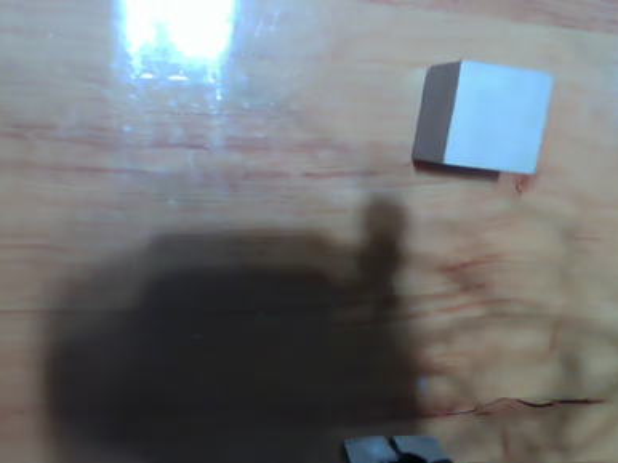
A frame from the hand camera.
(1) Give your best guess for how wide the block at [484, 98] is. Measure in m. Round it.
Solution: Somewhere near 0.06 metres.
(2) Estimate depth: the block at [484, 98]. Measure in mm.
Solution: Roughly 359 millimetres.
